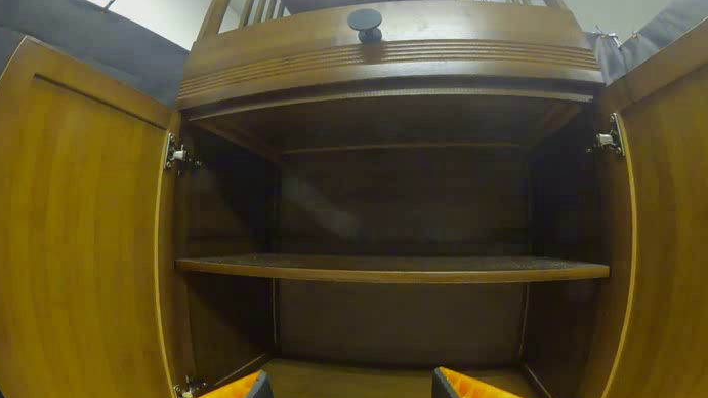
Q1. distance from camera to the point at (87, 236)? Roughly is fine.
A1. About 25 centimetres

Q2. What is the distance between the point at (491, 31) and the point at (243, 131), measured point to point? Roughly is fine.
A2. About 39 centimetres

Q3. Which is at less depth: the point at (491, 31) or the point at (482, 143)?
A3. The point at (491, 31)

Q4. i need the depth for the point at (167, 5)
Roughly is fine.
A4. About 120 centimetres

